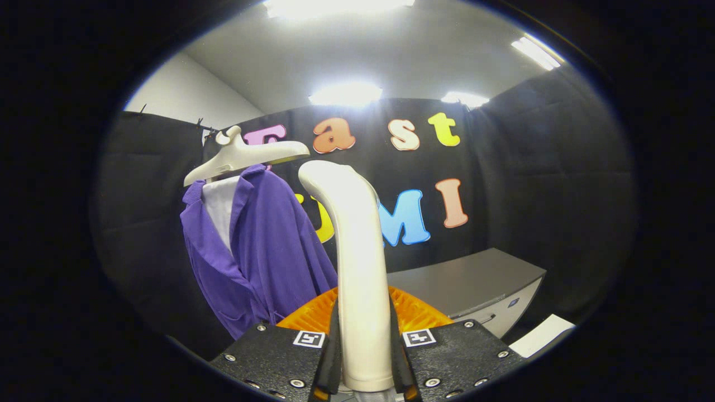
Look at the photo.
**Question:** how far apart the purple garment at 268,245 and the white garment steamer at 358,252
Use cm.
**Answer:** About 27.1 cm.

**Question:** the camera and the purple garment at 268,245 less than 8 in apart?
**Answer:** No

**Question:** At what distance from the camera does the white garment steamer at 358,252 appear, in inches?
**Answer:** 4.6 in or so.

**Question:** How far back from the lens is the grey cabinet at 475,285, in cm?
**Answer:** 40.1 cm from the camera.

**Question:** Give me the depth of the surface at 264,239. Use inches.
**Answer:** 12.2 in, roughly.

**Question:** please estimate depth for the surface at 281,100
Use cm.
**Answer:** Maybe 254.4 cm.

